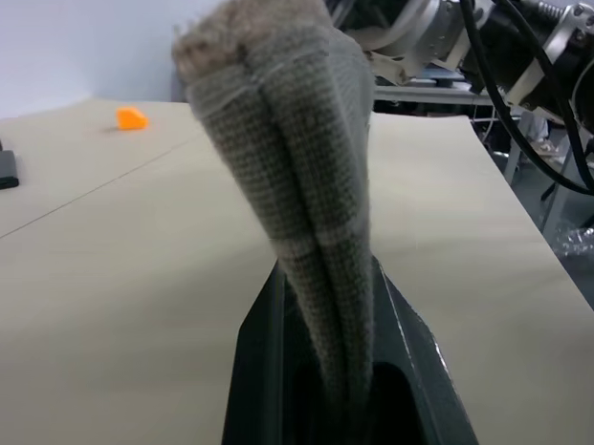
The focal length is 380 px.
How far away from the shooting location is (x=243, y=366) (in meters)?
0.062

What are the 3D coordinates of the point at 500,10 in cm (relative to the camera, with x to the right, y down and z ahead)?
(12.4, -13.0, 22.9)

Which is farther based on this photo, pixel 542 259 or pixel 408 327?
pixel 542 259

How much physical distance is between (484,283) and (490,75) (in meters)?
0.129

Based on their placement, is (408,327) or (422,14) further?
(422,14)

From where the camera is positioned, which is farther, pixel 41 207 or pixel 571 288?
pixel 41 207

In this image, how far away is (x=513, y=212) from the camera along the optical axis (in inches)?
13.00

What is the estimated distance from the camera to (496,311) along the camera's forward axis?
0.211 metres

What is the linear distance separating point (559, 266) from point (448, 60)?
15.7 cm

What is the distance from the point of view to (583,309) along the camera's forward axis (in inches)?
8.34

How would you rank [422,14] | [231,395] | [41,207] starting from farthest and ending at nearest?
[41,207] > [422,14] > [231,395]

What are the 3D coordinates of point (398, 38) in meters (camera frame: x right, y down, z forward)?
(0.055, -0.101, 0.206)

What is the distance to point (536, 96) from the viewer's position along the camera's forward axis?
0.794ft

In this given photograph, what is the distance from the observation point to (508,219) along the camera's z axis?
12.52 inches

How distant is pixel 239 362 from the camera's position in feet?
0.206

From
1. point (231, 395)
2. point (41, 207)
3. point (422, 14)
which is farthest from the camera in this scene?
point (41, 207)

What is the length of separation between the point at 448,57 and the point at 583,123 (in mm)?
95

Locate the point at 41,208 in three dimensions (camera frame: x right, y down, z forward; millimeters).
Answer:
(-214, -12, 310)

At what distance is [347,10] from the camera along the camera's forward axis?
0.196 metres

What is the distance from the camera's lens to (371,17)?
19.8 cm

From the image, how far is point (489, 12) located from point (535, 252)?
16.3 centimetres

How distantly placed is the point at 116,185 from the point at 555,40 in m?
0.364

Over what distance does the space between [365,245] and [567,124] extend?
0.817 feet
